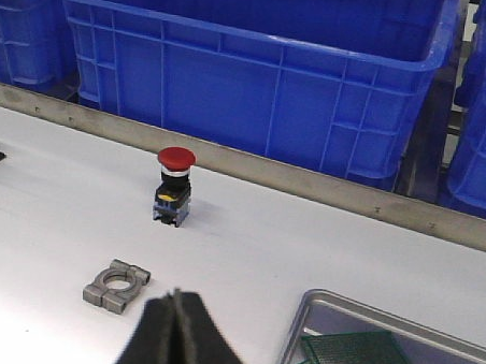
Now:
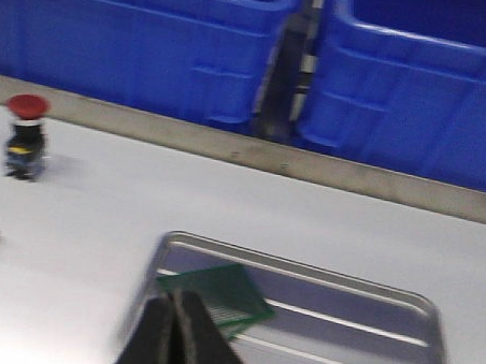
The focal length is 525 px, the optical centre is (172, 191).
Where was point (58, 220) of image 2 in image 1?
[202, 269]
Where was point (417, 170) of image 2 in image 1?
out of view
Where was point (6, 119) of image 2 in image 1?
[152, 165]
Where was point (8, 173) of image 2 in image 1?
[155, 217]
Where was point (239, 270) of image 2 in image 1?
[388, 337]
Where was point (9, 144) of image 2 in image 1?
[158, 191]
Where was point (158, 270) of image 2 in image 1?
[302, 328]
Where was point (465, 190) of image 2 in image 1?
out of view
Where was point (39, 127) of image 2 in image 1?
[186, 177]
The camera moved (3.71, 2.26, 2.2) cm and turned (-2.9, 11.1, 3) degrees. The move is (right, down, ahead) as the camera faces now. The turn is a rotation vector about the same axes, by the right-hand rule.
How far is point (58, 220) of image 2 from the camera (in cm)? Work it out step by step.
Match in image 1: (202, 269)
Lens distortion: small
Corrected for the turn = (202, 269) rotated by (2.9, -11.1, -3) degrees = (103, 243)
Parallax in x = 103 - 58 = 45 px
Pixels from centre = 103 - 172 = -69 px
Depth = (focal length × move right - pixels from centre × move ahead) / parallax = (525 × 3.71 - (-69) × 2.2) / 45 = (1947.75 - (-151.8)) / 45 = 2099.55 / 45 = 46.7 cm
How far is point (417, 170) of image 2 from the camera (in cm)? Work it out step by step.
Match in image 1: out of view, so can't triangulate
Depth by eye ≈ 54.0 cm
